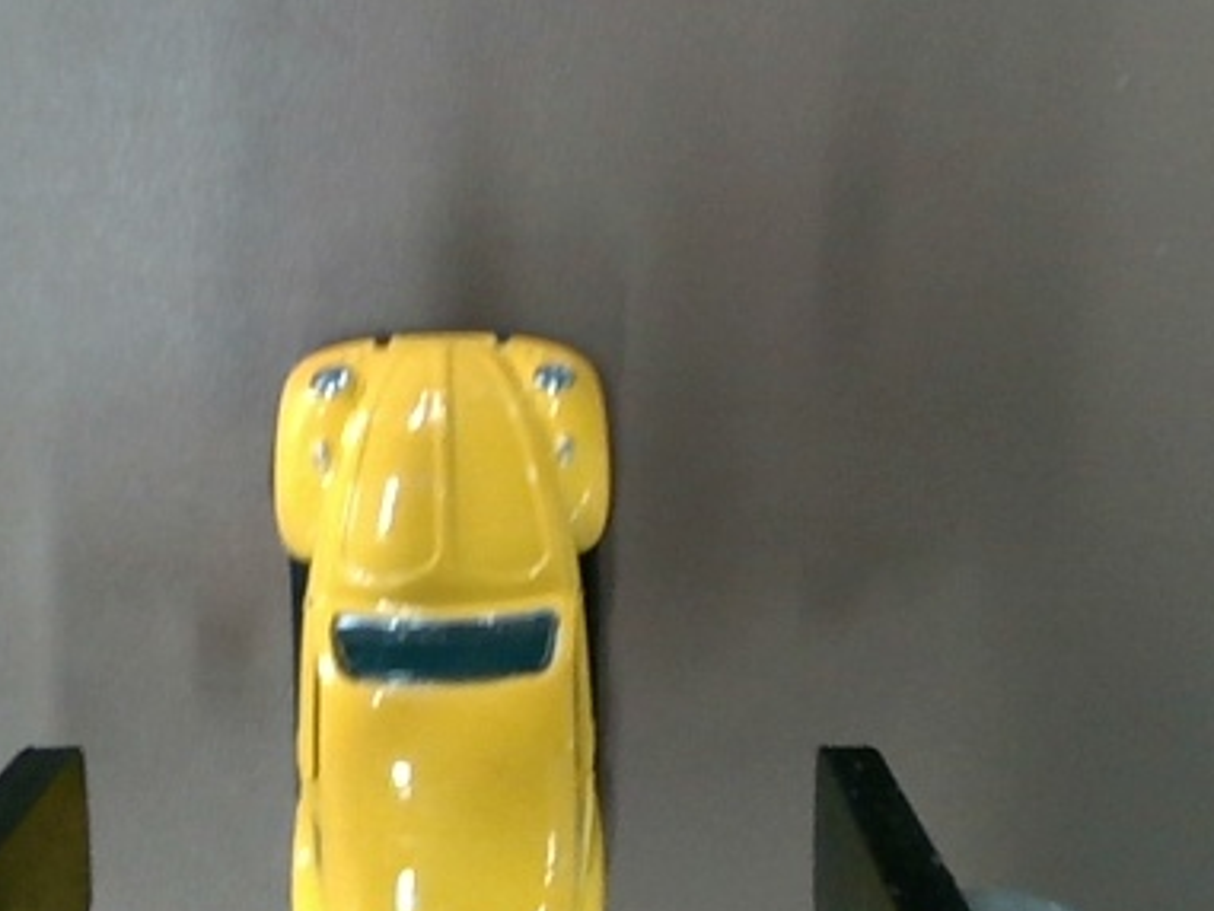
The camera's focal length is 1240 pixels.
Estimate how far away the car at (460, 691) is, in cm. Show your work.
True size ≈ 4.1 cm
Edge pixels: (294, 691), (594, 691)
Size in the image = 594 − 294 = 300 px
Depth = focal length × true size / size in the image = 1240 × 4.1 / 300 = 16.9 cm
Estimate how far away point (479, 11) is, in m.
0.183
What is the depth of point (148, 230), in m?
0.182
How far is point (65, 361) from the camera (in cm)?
18.2
